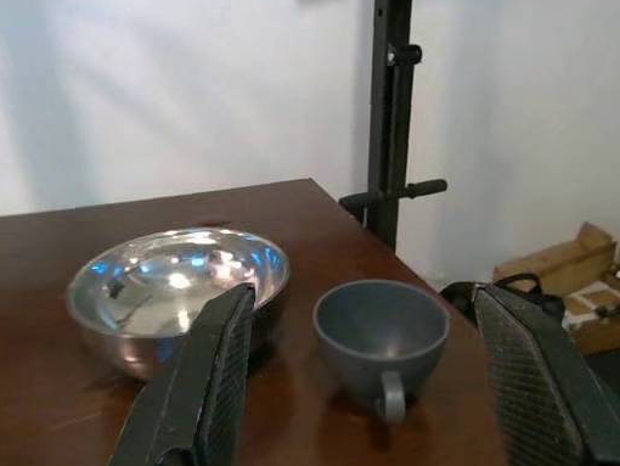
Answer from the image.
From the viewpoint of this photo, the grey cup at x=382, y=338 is 0.367 m away.
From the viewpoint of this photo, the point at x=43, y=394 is 0.349 m away.
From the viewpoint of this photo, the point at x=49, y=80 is 0.856 m away.
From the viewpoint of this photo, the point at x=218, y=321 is 0.088 m away.
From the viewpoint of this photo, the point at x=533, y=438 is 0.080 m away.
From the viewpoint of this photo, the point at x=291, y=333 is 0.413 m away.
